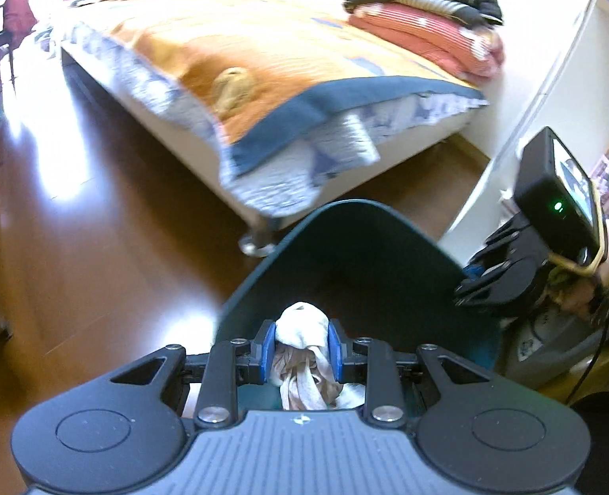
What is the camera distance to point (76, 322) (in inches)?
16.51

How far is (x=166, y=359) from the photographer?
8.3 centimetres

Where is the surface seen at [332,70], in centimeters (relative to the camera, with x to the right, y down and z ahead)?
(4.0, -24.8, 35.7)

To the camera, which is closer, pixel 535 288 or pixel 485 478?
pixel 485 478

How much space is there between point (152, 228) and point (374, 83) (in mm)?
537

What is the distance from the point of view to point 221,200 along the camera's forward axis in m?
0.711

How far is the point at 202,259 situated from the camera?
1.939 feet

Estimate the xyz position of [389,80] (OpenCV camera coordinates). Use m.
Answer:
(0.138, -0.271, 0.405)

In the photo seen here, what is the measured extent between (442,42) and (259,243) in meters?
0.941

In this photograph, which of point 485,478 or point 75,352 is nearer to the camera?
point 485,478

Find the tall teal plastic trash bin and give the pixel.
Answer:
[368,246]

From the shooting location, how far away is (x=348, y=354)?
0.099 metres

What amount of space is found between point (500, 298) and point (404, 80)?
424mm

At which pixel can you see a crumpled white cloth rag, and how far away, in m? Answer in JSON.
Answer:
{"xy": [302, 329], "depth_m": 0.121}

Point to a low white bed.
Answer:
(178, 151)

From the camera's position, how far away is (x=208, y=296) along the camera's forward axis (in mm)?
539

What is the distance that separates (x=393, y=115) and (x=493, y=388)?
0.472 metres

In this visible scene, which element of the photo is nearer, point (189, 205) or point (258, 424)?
point (258, 424)

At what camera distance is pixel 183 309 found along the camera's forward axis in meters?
0.508

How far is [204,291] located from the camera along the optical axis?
543 millimetres
